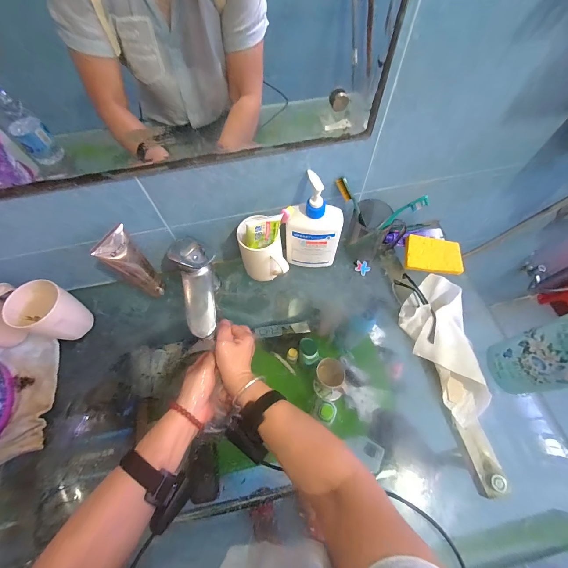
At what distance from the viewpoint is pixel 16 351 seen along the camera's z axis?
1.570ft

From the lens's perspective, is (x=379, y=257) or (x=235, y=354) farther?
(x=379, y=257)

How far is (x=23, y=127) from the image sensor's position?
2.161 feet

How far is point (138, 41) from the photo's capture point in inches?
23.23

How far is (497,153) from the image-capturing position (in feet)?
1.544

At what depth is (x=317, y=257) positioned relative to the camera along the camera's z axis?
0.509m

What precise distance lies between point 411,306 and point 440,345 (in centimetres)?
8.6

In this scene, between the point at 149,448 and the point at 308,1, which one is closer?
the point at 149,448

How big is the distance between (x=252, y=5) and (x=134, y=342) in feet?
2.477

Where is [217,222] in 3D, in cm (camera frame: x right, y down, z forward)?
(-11.1, -10.3, 45.6)

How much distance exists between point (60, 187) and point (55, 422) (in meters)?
0.370

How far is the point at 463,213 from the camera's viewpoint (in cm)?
59.3

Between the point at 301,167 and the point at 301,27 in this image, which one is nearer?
the point at 301,167

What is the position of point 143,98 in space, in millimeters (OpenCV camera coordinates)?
(-382, -503, 739)

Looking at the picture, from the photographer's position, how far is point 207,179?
379mm

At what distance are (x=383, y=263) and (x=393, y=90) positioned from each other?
312mm

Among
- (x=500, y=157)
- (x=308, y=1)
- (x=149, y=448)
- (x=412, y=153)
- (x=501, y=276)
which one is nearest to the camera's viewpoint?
(x=149, y=448)

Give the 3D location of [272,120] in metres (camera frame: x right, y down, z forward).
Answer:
(-0.033, -0.468, 0.780)

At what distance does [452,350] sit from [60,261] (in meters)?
0.675

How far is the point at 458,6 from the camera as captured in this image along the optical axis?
26.8 centimetres

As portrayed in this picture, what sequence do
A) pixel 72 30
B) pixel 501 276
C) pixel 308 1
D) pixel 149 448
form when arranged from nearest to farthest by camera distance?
pixel 149 448
pixel 72 30
pixel 501 276
pixel 308 1

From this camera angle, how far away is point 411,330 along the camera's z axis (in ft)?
1.566

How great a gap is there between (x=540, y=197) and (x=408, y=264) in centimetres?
37.9
